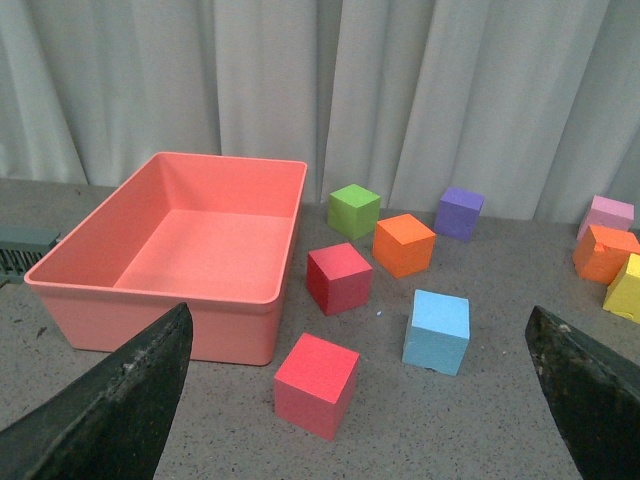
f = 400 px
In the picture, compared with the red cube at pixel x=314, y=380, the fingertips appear higher.
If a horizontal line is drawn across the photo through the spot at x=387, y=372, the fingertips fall above it.
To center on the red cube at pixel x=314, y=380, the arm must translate left.
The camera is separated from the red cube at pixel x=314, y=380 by 0.343 meters.
